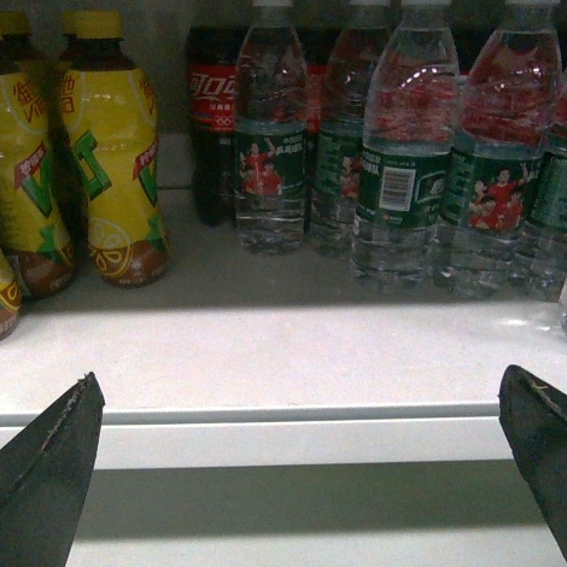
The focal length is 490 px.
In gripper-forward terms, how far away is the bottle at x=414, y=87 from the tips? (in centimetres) I'd say 27.2 centimetres.
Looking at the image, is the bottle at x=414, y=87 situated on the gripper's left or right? My answer: right.
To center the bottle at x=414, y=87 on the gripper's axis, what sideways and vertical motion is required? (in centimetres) It's 9.9 centimetres to the right and 2.5 centimetres up in the gripper's frame.
